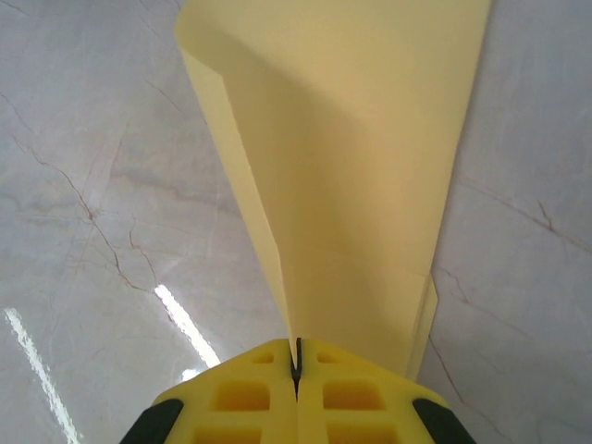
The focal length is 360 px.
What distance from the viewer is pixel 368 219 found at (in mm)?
107

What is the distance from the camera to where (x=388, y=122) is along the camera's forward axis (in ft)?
0.36

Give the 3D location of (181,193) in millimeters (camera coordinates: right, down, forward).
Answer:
(-38, -10, 127)

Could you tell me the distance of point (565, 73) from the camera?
0.10 meters

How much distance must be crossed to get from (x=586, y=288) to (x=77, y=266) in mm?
159

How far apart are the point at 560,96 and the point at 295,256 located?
0.288ft

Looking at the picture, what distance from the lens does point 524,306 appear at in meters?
0.09

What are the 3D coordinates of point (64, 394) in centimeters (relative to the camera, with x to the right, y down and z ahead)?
(-7.8, 5.9, 12.4)

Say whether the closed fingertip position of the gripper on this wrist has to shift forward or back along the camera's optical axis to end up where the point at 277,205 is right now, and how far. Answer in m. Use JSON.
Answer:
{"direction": "forward", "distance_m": 0.024}

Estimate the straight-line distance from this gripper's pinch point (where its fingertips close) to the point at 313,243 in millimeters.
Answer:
34

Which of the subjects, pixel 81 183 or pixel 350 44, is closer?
pixel 350 44

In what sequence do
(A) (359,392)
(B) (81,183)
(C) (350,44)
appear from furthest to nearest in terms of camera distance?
(B) (81,183) → (C) (350,44) → (A) (359,392)

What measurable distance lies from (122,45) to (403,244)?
135 mm

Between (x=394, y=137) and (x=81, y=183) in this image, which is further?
(x=81, y=183)

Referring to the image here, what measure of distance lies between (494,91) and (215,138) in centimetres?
9.0

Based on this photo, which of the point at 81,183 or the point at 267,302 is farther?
the point at 81,183

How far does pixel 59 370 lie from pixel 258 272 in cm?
8.1

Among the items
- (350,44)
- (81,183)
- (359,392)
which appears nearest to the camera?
(359,392)

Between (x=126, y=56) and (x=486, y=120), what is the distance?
0.14 m

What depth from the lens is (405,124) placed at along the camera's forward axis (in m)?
0.11

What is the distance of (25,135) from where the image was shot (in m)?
0.15

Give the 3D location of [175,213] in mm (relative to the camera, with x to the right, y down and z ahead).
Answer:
(-40, -4, 126)

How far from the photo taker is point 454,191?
0.340 ft

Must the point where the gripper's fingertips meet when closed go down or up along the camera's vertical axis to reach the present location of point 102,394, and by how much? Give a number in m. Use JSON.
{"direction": "down", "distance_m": 0.022}

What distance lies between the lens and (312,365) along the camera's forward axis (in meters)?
0.07

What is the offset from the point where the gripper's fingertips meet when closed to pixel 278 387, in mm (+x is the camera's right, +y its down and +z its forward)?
(-4, -5, -26)

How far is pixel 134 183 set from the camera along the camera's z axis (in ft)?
0.43
